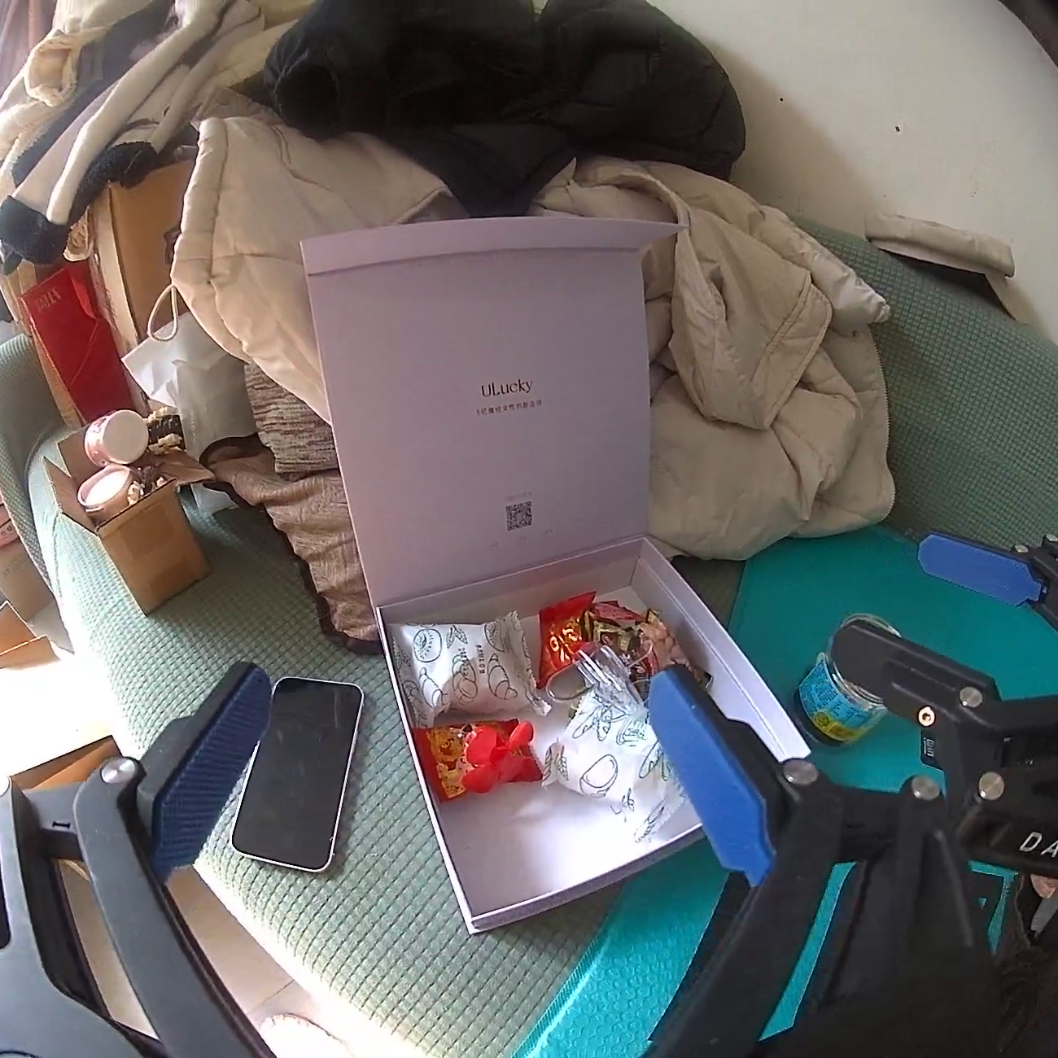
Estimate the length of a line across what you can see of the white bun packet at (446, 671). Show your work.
Physical size ~ 9.4 cm
Edges: (398, 677), (532, 663)
Apparent size = sqrt((532 - 398)**2 + (677 - 663)**2) = 135 px
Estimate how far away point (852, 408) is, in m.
0.392
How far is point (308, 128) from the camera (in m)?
0.291
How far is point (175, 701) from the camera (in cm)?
33.2
